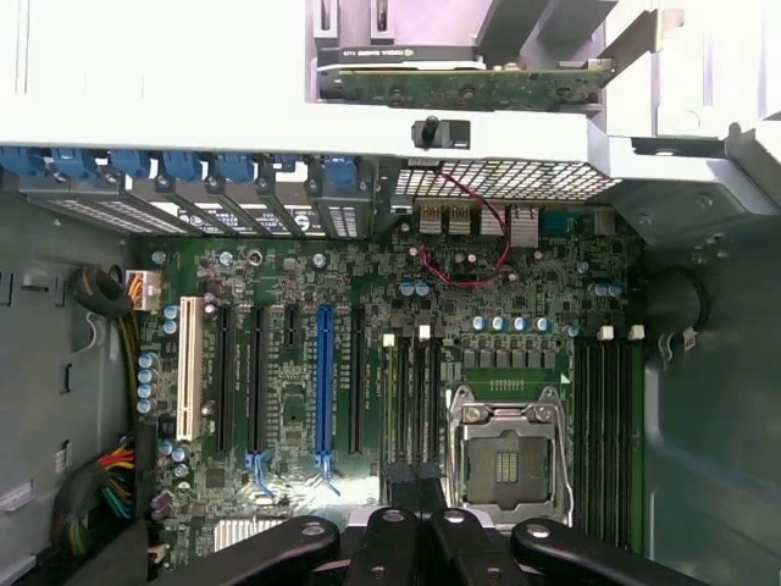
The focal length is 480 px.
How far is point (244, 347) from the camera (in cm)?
30.4
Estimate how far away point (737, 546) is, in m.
0.238
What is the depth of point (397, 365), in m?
0.308
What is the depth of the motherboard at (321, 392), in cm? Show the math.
Real span ~ 28.6 cm
Edge pixels: (139, 404), (591, 375)
Span in the image = sqrt((591 - 139)**2 + (404 - 375)**2) = 453 px
Depth = focal length * real span / span in the image = 480 * 28.6 / 453 = 30.3 cm
